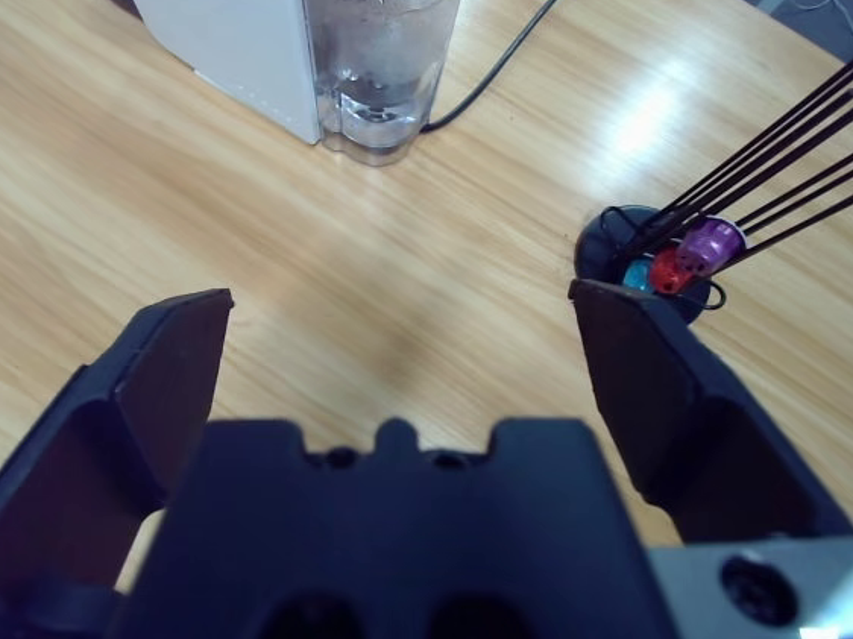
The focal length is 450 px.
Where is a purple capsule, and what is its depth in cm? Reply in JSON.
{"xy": [714, 240], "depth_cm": 26.6}
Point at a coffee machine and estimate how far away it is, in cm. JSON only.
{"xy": [319, 26], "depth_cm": 26.5}
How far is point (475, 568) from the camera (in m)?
0.044
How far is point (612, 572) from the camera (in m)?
0.043
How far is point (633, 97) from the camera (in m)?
0.424
